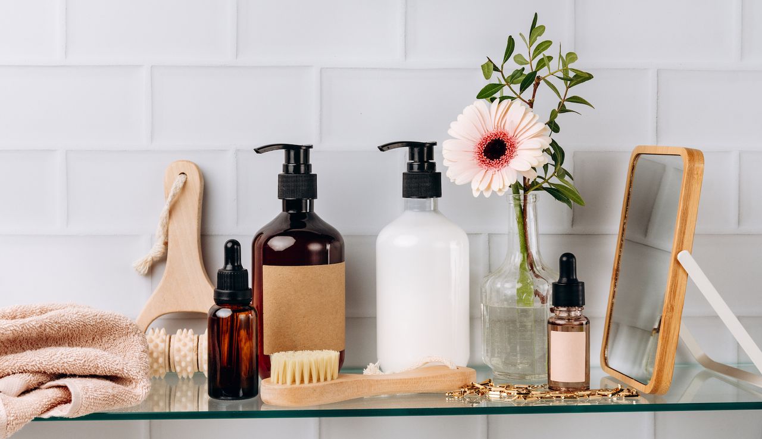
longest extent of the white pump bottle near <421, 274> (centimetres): 18.8
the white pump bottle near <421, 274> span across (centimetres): 7.9
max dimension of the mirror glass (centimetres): 19.5
